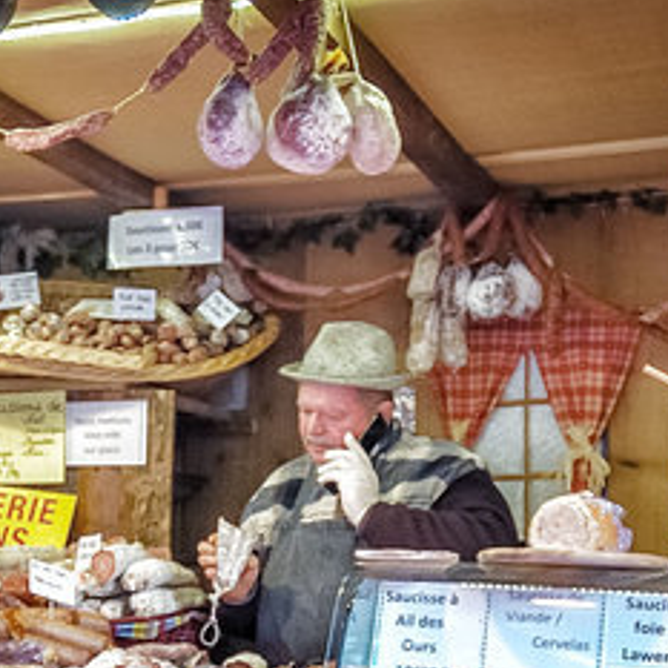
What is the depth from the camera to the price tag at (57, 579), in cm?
466.8
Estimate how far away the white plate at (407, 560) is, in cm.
260.6
